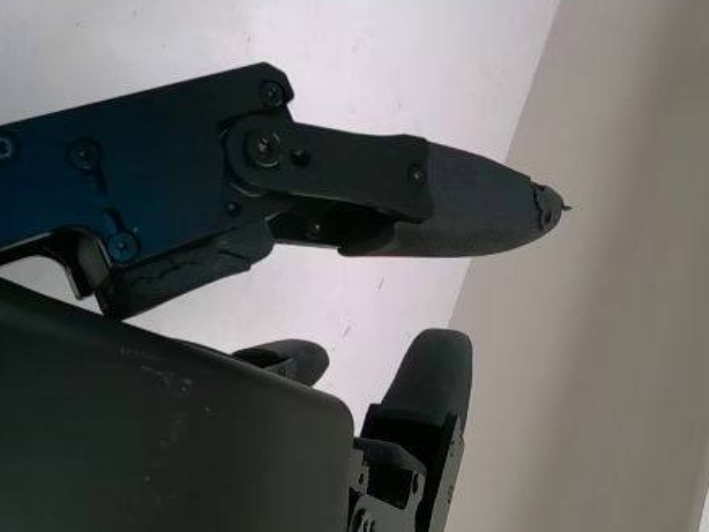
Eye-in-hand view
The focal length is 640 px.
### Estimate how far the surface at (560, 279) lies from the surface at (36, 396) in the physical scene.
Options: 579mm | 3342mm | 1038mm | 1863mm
579mm

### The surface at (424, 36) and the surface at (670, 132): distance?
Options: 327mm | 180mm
327mm

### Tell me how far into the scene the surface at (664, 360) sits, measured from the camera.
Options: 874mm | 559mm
559mm

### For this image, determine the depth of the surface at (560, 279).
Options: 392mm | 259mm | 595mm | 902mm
595mm

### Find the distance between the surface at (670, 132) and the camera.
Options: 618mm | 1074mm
618mm

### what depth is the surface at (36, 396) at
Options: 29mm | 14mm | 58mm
58mm

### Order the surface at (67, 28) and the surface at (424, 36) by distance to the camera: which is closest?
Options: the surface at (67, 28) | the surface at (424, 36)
the surface at (67, 28)

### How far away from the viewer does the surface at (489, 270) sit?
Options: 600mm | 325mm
600mm

